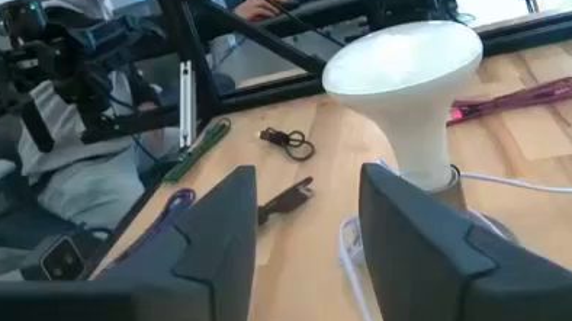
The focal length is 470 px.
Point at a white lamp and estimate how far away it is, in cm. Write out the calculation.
Location: (397, 76)
Opposite edges: (324, 85), (449, 108)
Apparent size = sqrt((449 - 324)^2 + (108 - 85)^2) = 127 px
Actual size ≈ 7.1 cm
Depth = focal length * actual size / apparent size = 470 * 7.1 / 127 = 26.3 cm
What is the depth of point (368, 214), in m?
0.099
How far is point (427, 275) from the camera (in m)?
0.072
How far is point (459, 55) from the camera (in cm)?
25.5
